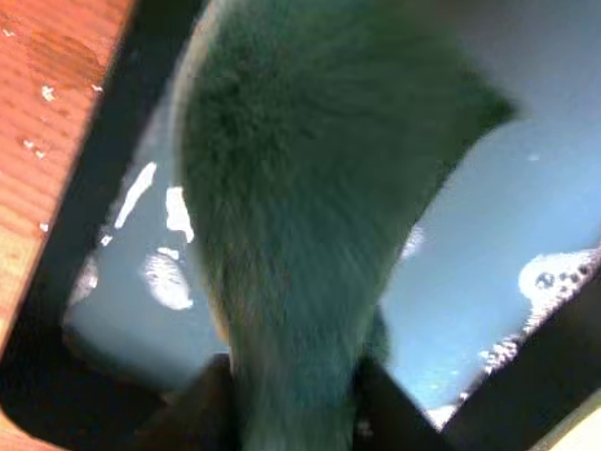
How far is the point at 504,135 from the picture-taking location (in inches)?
5.78

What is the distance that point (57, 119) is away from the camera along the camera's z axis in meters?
0.15

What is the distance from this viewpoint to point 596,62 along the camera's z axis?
138 millimetres

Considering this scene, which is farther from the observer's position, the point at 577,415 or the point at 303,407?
the point at 577,415

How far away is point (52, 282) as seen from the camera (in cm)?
16.0

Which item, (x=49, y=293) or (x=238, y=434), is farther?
(x=49, y=293)

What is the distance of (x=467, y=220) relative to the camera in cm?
15.9

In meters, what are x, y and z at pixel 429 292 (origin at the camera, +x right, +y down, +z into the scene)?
(0.052, 0.027, 0.171)

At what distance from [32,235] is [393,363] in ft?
0.53

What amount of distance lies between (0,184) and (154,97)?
0.07m

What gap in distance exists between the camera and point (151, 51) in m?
0.13

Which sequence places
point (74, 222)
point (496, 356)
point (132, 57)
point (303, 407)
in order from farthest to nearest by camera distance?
point (496, 356), point (74, 222), point (132, 57), point (303, 407)

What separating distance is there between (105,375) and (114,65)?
14.0 centimetres

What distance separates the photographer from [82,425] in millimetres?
172

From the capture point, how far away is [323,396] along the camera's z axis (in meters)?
0.08

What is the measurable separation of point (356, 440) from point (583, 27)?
5.56 inches

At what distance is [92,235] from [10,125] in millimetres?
49

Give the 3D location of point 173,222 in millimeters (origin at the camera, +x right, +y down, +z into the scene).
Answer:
(-49, -1, 162)

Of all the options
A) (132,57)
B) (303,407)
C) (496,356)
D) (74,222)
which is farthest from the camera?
(496,356)

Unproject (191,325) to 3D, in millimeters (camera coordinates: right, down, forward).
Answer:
(-47, 43, 180)

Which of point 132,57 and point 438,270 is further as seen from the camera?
point 438,270

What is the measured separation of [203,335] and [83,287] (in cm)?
5.4

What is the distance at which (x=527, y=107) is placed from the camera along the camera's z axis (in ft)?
0.47
